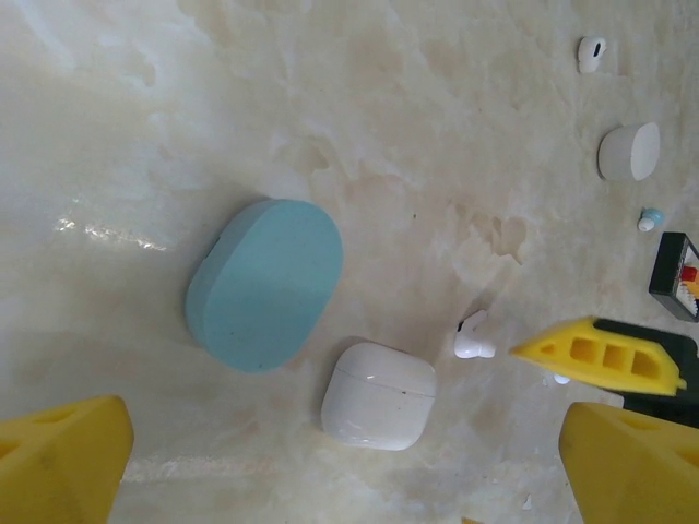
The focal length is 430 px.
3 cm wide hole, the teal case at [265, 284] pass or not -> nope
Which is farther from the spot the photo was taken from, the teal case at [265, 284] or the white case at [378, 395]? -> white case
How far is the white case at [378, 395] located from the teal case at [265, 284]? Give it in centimetres. A rough figure will do. Digits only. -> 8
How much is the distance from the pale blue earbud at [651, 219] to the white earbud at [472, 338]? Give it in centimetres. A rough figure will do. Digits only. -> 28
